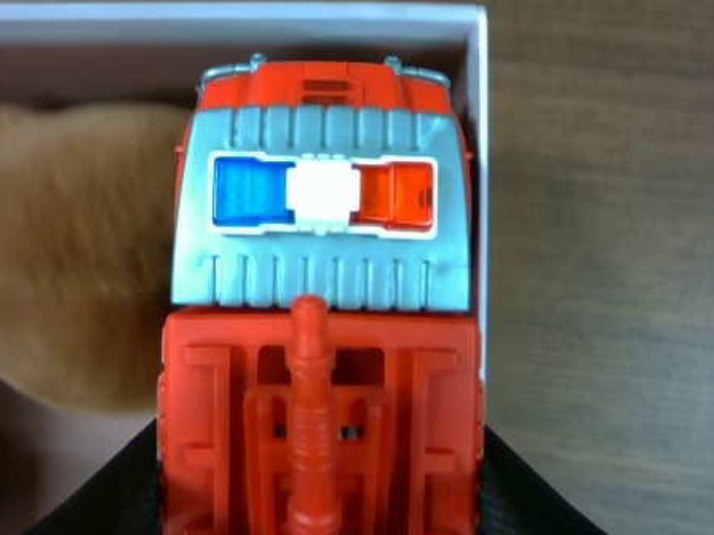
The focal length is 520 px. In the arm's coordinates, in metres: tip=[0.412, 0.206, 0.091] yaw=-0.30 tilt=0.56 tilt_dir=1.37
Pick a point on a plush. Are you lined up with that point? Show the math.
Plush: at (61, 217)
Spot straight below the gripper: (316, 435)
Offset right in the image: about -0.069 m
Offset up in the image: about 0.046 m
Image right, in the arm's axes = (cos(yaw), sin(yaw)) = (cos(-0.30), sin(-0.30)) = (0.955, -0.296)
Image up, in the arm's axes = (-sin(yaw), cos(yaw)) = (0.296, 0.955)
Move = offset right * image right + offset up * image up = -0.069 * (0.955, -0.296) + 0.046 * (0.296, 0.955) = (-0.052, 0.064) m
Goal = tip + move = (0.412, 0.206) + (-0.052, 0.064) = (0.360, 0.270) m
Length of the move = sqrt((-0.052)^2 + 0.064^2) = 0.082 m
Lined up (within 0.02 m)? 0.082 >= 0.02, so no
